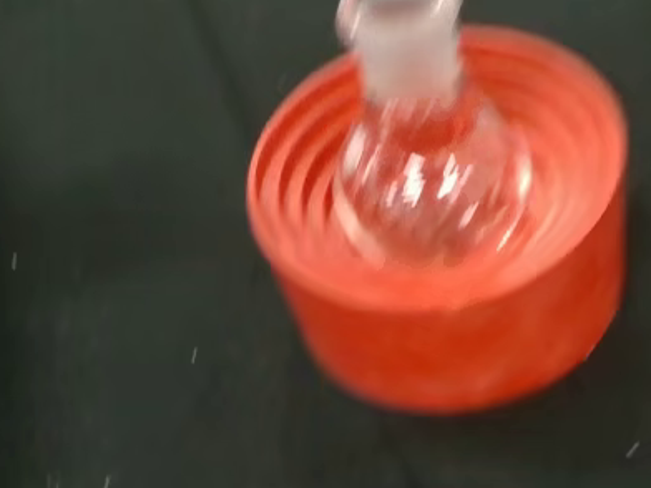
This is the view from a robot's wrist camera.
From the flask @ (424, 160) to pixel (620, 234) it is 5.4cm.
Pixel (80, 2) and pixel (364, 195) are 21.2cm apart.
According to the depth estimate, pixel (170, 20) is 39.5cm from the camera.
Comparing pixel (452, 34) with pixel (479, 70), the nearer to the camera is pixel (452, 34).
